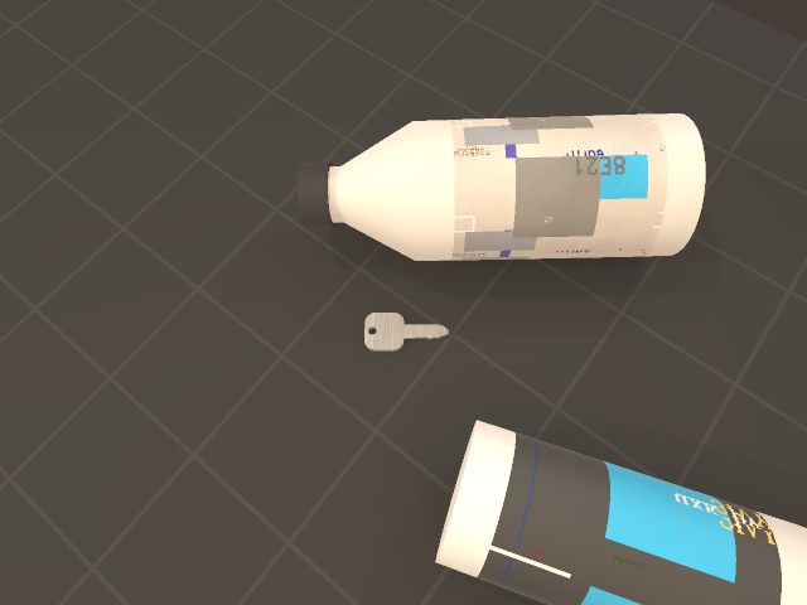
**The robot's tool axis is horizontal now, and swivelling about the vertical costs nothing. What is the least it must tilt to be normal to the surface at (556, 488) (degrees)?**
~71 degrees

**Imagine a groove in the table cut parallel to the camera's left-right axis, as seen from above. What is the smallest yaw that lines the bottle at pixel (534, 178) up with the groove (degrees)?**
~0 degrees

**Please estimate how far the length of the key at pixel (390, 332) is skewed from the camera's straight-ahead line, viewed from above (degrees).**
~84 degrees

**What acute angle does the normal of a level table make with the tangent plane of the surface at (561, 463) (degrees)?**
~47 degrees

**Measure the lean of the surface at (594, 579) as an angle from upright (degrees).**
~58 degrees

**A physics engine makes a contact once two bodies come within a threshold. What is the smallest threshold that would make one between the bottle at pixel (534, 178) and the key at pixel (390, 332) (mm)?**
~27 mm

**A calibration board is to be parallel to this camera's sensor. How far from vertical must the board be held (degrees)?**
~67 degrees

